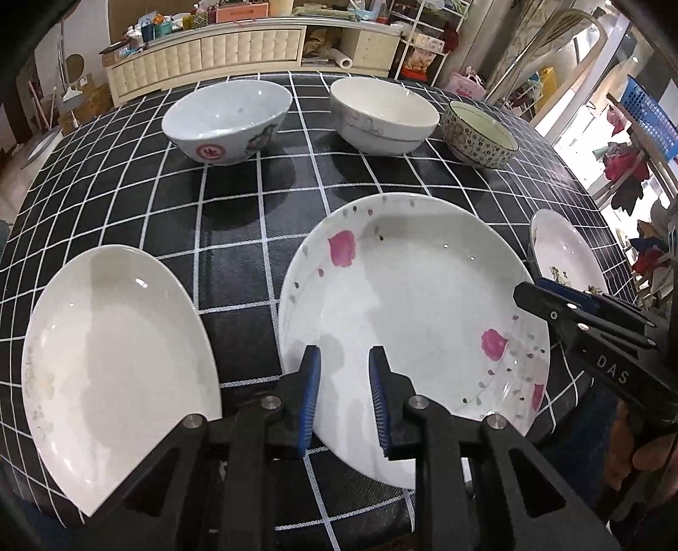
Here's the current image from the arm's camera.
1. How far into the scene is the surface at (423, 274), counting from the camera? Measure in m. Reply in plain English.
The surface at (423, 274) is at a depth of 0.180 metres.
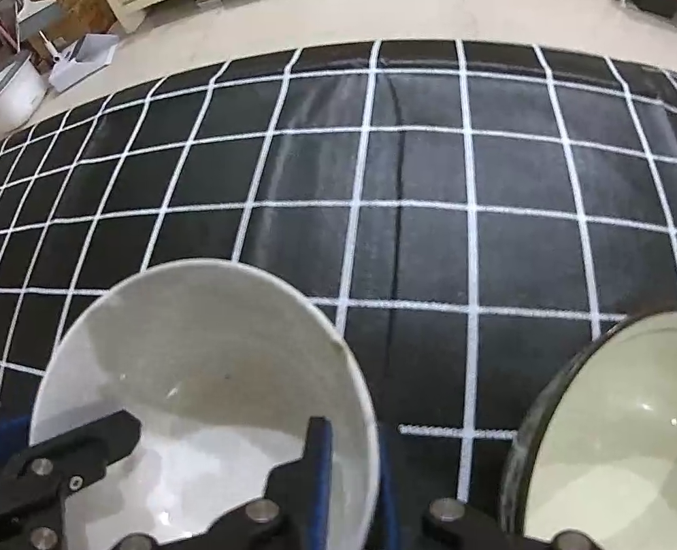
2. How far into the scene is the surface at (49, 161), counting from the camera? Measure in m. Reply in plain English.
The surface at (49, 161) is at a depth of 0.259 metres.
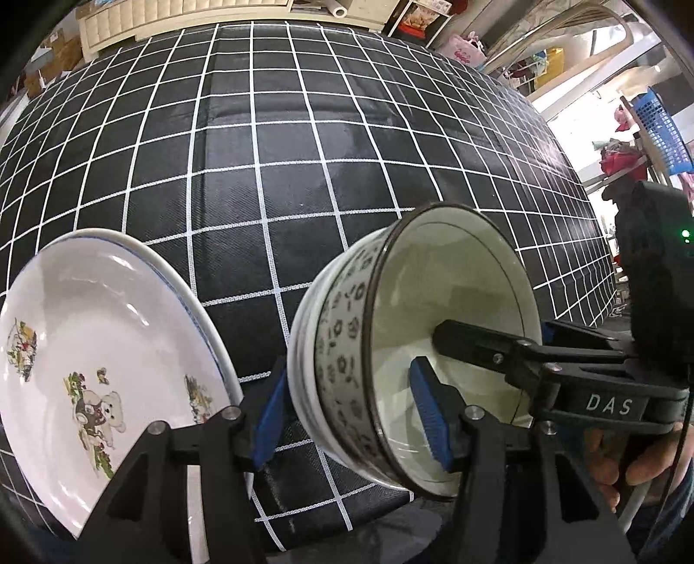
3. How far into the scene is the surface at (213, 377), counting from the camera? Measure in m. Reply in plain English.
The surface at (213, 377) is at a depth of 0.093 metres.
